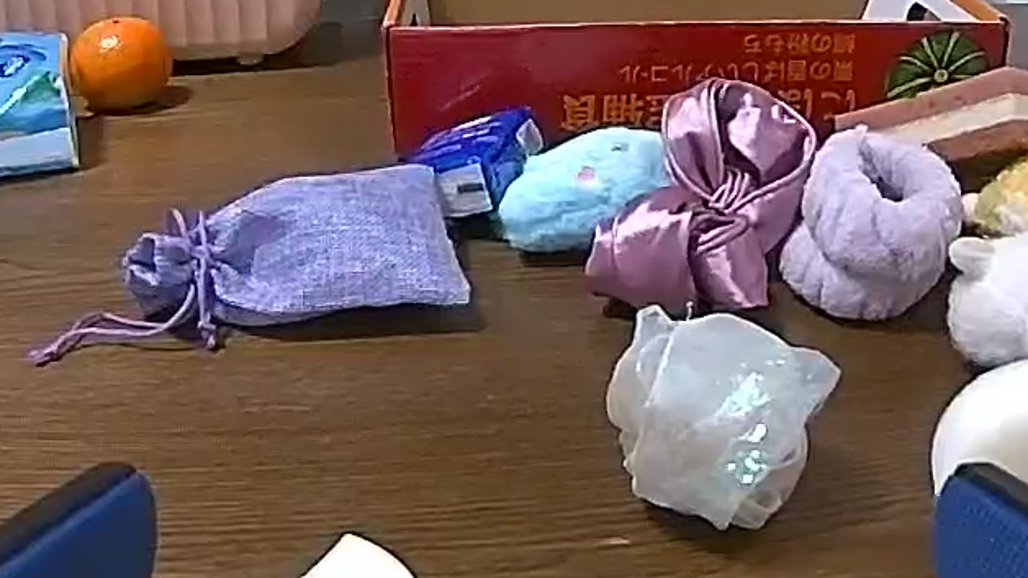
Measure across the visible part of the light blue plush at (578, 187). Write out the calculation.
Physical span ≈ 7.7 cm
Opposite edges: (510, 244), (649, 129)
Span in pixels = √((649 − 510)² + (244 − 129)²) = 180 px
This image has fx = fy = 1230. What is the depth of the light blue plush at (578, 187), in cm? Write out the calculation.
Distance from the camera = focal length × physical span / span in pixels = 1230 × 7.7 / 180 = 52.6 cm
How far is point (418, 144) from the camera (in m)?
0.624
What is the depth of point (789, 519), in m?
0.344
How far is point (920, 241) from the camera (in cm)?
43.1
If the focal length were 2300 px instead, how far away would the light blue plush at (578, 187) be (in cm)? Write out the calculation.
Distance from the camera = focal length × physical span / span in pixels = 2300 × 7.7 / 180 = 98.4 cm
